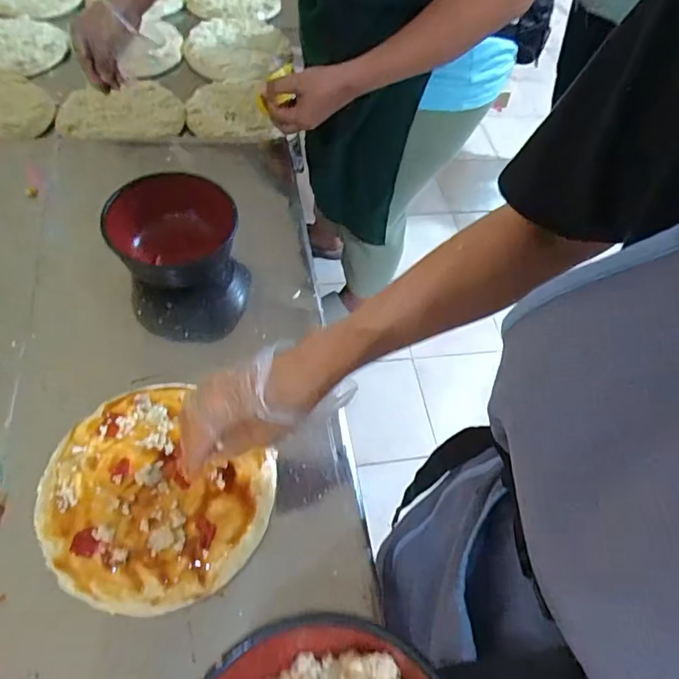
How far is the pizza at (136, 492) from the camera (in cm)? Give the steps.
Edge pixels: (35, 500), (274, 500)
Real size ~ 21.0 cm
Apparent size = 274 - 35 = 239 px
Focal length ~ 510 px
Depth = focal length * real size / apparent size = 510 * 21.0 / 239 = 44.8 cm
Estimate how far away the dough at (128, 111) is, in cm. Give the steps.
Edge pixels: (56, 114), (185, 114)
Real size ~ 21.6 cm
Apparent size = 185 - 56 = 129 px
Depth = focal length * real size / apparent size = 510 * 21.6 / 129 = 85.4 cm
